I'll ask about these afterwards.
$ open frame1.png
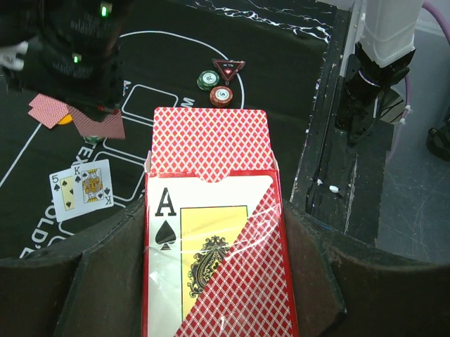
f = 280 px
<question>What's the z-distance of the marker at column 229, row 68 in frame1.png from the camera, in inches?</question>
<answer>22.5 inches</answer>
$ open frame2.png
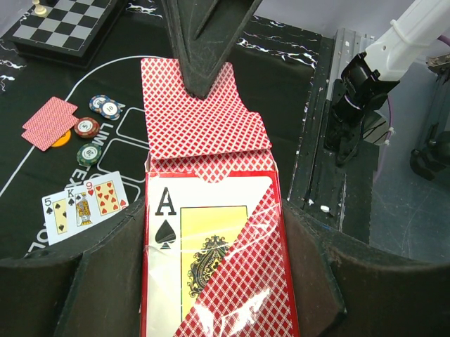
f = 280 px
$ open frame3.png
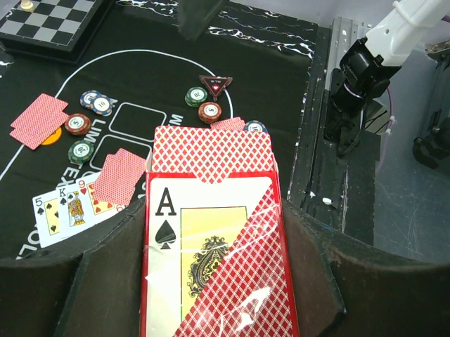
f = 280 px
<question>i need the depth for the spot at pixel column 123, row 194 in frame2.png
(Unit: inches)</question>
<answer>18.9 inches</answer>
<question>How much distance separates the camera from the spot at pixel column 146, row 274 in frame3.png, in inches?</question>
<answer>1.7 inches</answer>
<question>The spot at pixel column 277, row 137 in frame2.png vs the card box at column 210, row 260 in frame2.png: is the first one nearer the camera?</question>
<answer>no</answer>
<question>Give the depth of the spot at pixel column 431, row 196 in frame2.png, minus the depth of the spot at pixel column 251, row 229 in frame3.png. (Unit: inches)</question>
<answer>17.4 inches</answer>
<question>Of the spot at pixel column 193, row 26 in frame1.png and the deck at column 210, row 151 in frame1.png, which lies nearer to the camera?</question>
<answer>the deck at column 210, row 151 in frame1.png</answer>
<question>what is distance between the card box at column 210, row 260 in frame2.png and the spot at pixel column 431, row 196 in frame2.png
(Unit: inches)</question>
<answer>23.5 inches</answer>
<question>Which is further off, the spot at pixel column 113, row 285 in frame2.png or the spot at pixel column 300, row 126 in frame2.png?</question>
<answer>the spot at pixel column 300, row 126 in frame2.png</answer>
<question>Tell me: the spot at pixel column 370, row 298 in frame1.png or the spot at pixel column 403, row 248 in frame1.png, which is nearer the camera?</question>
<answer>the spot at pixel column 370, row 298 in frame1.png</answer>
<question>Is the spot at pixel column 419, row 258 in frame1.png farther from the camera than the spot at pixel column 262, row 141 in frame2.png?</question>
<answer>yes</answer>
